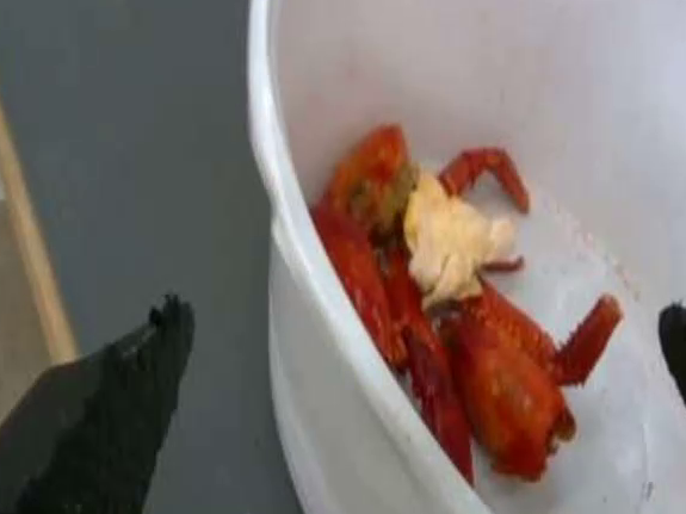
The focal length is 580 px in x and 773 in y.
- proximity winner point 588,464 vs point 496,186: point 588,464
- real distance point 208,251 to point 588,464: 16.6 cm
- point 208,251 camera depth: 24.5 cm
- distance between point 496,186 and point 354,0: 9.9 cm
